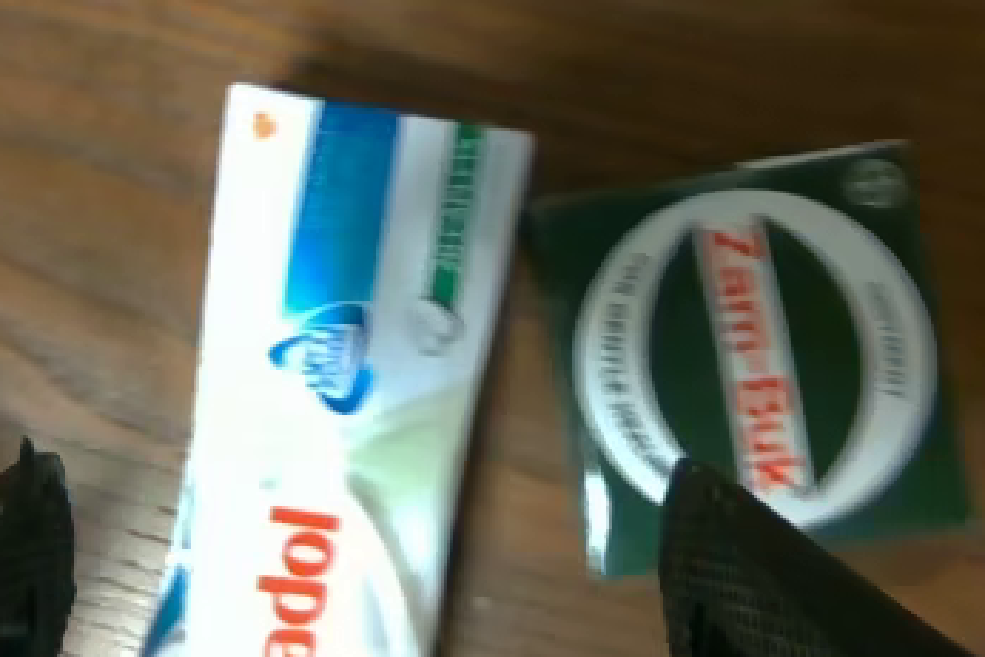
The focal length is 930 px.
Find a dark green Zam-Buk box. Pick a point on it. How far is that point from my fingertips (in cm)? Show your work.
Where the fingertips would meet: pixel (362, 533), depth ≈ 9.5 cm
Dark green Zam-Buk box: pixel (735, 282), depth ≈ 15.0 cm
Forward = object depth − fingertip depth = 15.0 − 9.5 = 5.5 cm
Right of the fingertips ≈ 6.1 cm
Down from the fingertips ≈ -2.0 cm
Total distance = √(forward² + right² + down²) = √(5.5² + 6.1² + (-2.0)²) = 8.5 cm
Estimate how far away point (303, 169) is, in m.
0.153
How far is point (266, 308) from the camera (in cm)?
15.0
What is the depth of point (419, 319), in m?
0.150
